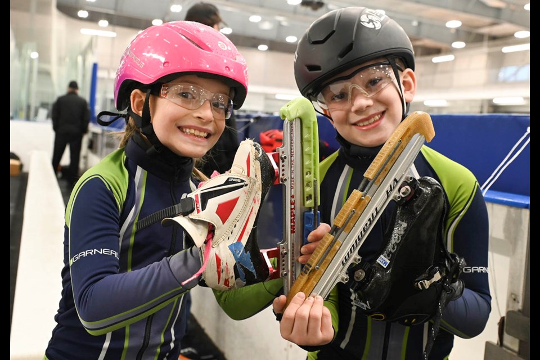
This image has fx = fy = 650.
Q: Could you work out the distance between the clear safety glasses at x=355, y=81 and the black helmet at x=347, y=45?
A: 62 millimetres
Q: What depth does the camera see the clear safety glasses at x=355, y=81 at?
A: 1077 millimetres
Q: The pink helmet at x=178, y=59 from the spot at pixel x=134, y=159, distance?
A: 184 millimetres
Q: How far back from the lens is the spot at pixel x=422, y=305?
A: 959 millimetres
Q: which is deeper the spot at pixel x=134, y=159 or the spot at pixel x=239, y=215
A: the spot at pixel x=134, y=159
Q: how far away is the black helmet at x=347, y=45 from the camera in this shot
A: 1074 millimetres
